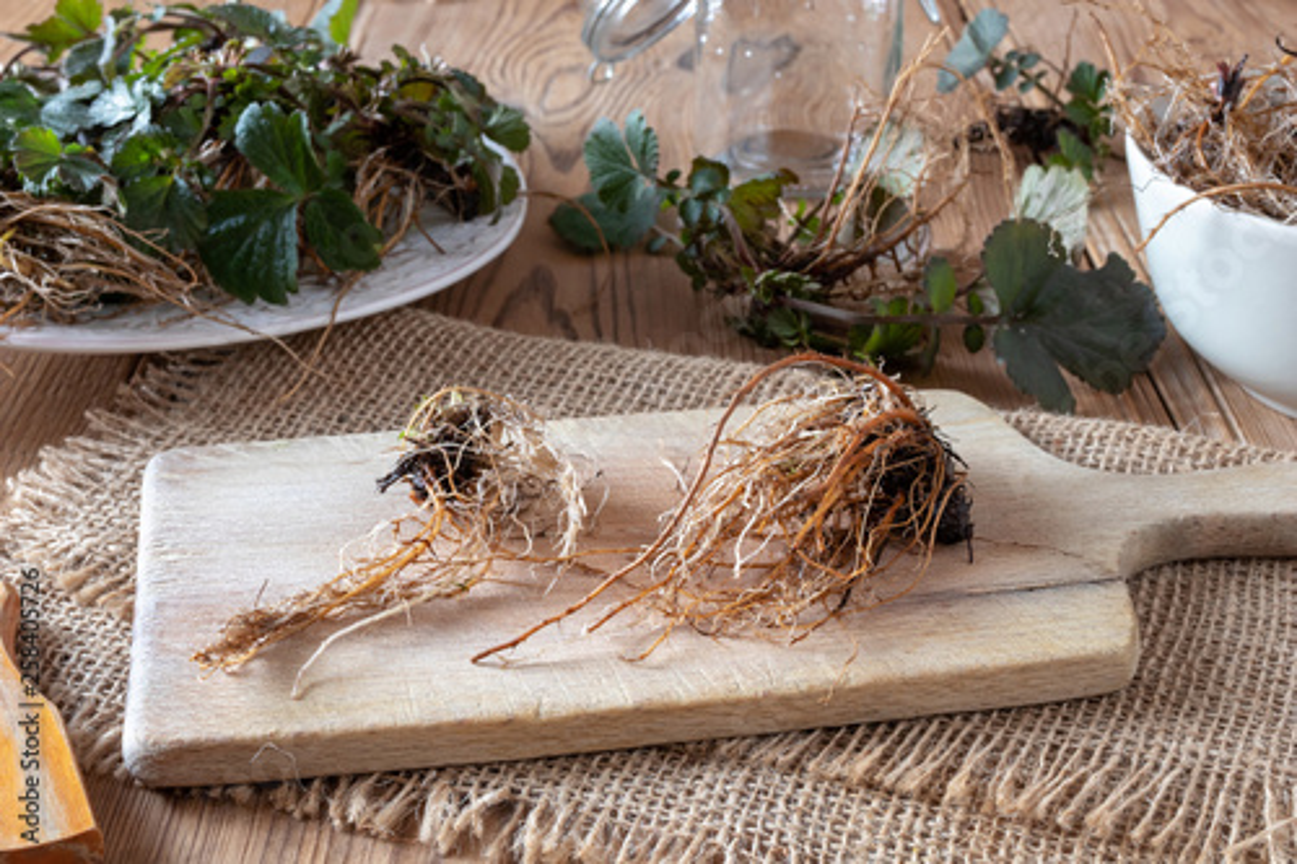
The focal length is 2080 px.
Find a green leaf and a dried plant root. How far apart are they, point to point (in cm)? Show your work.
Green leaf: at (1067, 315), depth ≈ 56.2 cm
Dried plant root: at (797, 512), depth ≈ 47.8 cm
Gap across the image ≈ 9.3 cm
Depth gap = 56.2 - 47.8 = 8.4 cm
Total distance = sqrt(gap across the image^2 + depth gap^2) = sqrt(9.3^2 + 8.4^2) = 12.5 cm
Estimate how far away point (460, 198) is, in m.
0.619
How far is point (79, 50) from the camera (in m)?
0.600
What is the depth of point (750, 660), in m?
0.457
